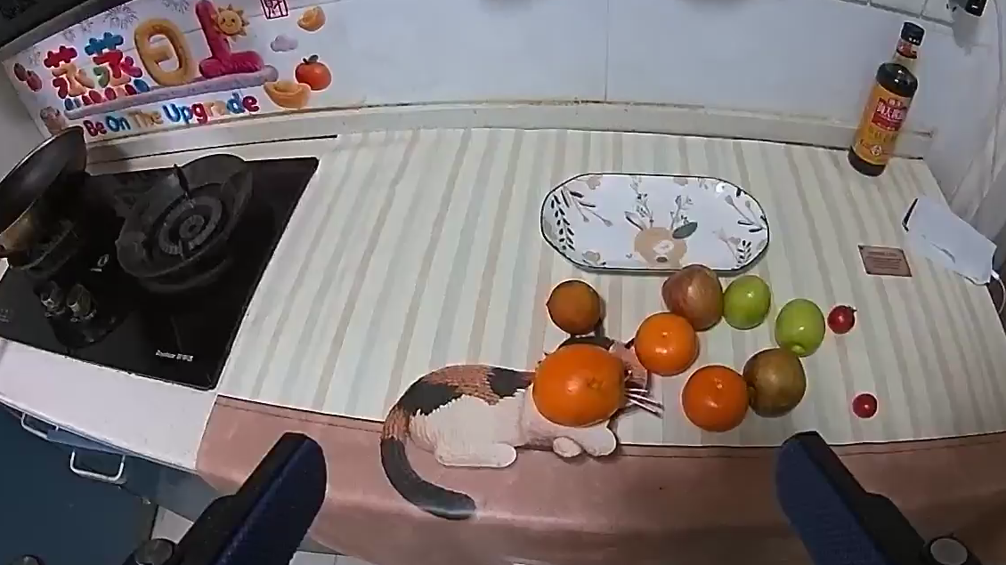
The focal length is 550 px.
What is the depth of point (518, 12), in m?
0.649
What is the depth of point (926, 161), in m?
0.746
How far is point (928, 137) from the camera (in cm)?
71.5
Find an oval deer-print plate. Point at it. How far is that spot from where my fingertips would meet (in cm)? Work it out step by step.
Where the fingertips would meet: pixel (548, 418), depth ≈ 13.1 cm
Oval deer-print plate: pixel (657, 223), depth ≈ 65.6 cm
Forward = object depth − fingertip depth = 65.6 − 13.1 = 52.5 cm
Right of the fingertips ≈ 13.2 cm
Down from the fingertips ≈ -9.9 cm
Straight-line distance = √(forward² + right² + down²) = √(52.5² + 13.2² + (-9.9)²) = 55.0 cm
